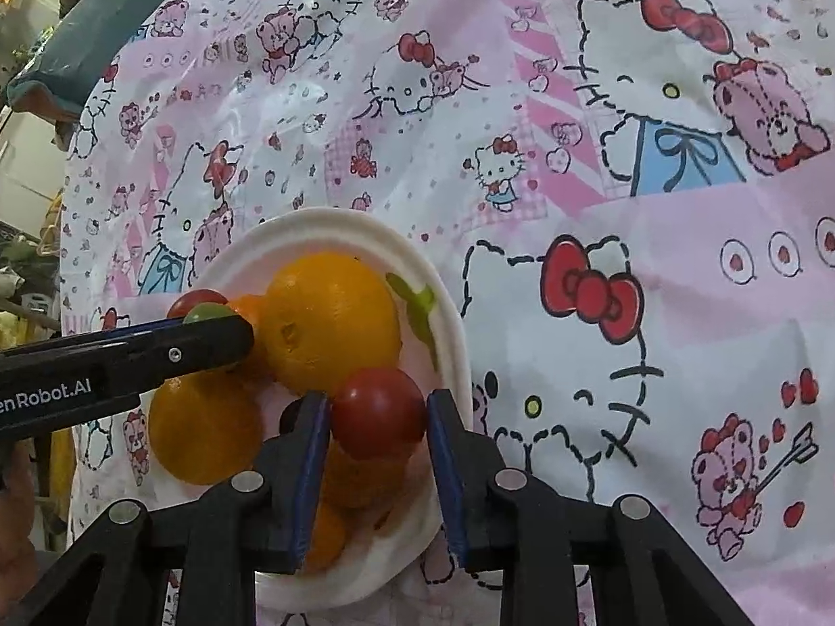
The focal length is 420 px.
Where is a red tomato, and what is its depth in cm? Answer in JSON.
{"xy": [378, 410], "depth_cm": 11.1}
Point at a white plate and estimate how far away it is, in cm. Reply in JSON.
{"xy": [375, 557], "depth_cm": 13.9}
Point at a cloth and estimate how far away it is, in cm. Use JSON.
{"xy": [690, 270], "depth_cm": 11.5}
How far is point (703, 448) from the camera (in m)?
0.096
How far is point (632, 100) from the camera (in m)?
0.146
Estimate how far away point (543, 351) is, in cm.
13.9
